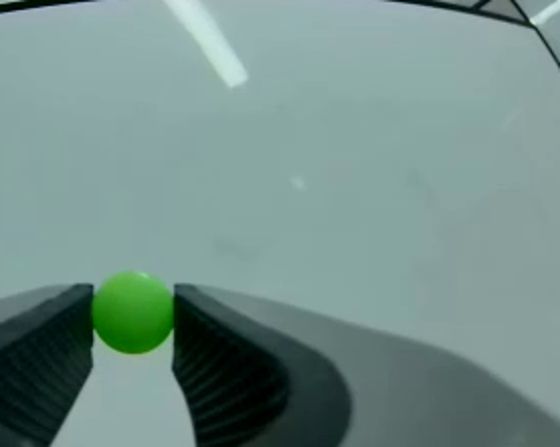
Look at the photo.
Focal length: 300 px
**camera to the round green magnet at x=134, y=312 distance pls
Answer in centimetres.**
10.8 centimetres.

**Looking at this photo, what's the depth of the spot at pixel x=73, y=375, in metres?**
0.089 metres.

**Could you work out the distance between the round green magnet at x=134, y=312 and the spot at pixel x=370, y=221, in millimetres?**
269 millimetres.

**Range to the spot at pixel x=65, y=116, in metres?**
0.239 metres.

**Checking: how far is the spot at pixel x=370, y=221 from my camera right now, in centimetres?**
33.4 centimetres.

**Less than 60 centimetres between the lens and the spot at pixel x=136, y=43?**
Yep.

